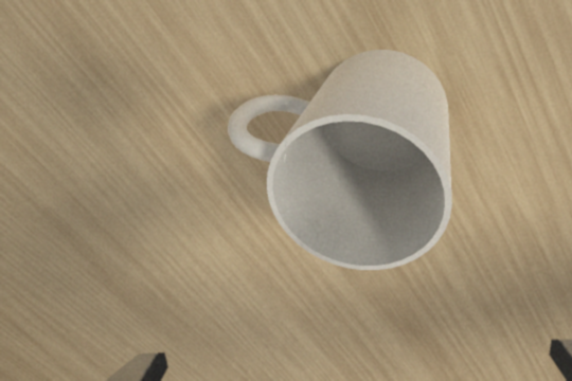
the spot at (490, 156) side relative to gripper (left/right) = right
remaining TCP advance to the mug (cm) = 20
the spot at (438, 297) distance from fingertips (cm) = 27
